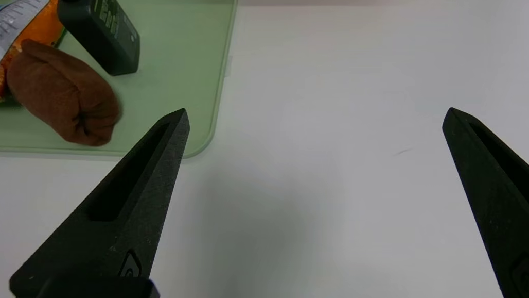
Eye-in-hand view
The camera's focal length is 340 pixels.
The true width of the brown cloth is 2.9 inches.
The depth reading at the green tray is 17.5 inches.
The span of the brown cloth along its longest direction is 4.8 inches.
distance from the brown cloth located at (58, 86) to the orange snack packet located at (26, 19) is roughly 5.6 inches
